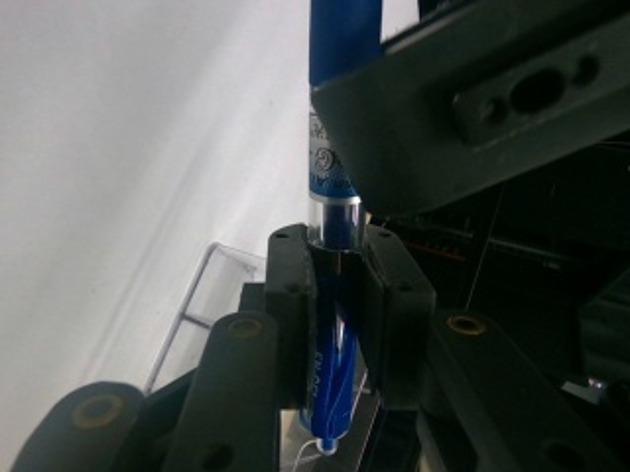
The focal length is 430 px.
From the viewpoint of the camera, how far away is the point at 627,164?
1.646 metres

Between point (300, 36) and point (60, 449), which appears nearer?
point (60, 449)

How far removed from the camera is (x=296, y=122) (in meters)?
0.273

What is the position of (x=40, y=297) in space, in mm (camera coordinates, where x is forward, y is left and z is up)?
(145, 97, -22)

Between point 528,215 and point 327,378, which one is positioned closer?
point 327,378

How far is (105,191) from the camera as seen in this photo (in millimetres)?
159

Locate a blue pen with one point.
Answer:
(323,168)

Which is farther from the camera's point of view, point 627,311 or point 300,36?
point 627,311

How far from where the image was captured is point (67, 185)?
0.144m

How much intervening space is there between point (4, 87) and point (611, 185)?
194.0 centimetres

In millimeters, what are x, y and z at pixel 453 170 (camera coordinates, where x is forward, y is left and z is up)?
(63, -20, 10)

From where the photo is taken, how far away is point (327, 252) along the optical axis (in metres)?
0.089

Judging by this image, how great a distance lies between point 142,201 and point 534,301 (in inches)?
71.61

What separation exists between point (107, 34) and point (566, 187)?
185.0 cm

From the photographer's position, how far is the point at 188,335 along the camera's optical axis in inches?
8.81

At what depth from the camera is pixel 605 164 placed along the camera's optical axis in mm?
1661

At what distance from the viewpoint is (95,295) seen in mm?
166
